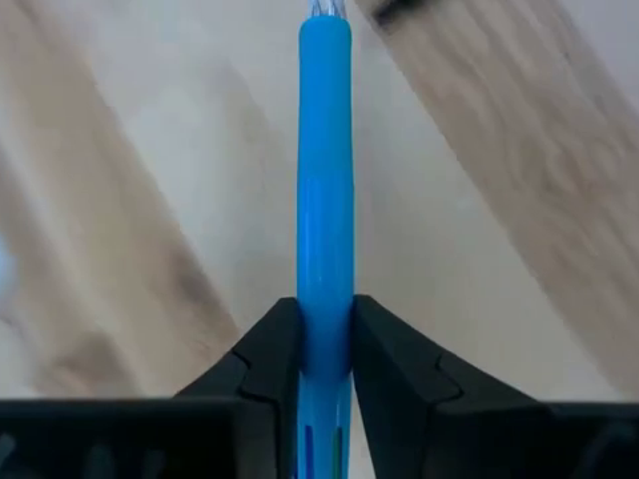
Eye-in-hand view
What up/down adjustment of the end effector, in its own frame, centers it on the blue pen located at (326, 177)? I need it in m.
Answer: 0.036 up
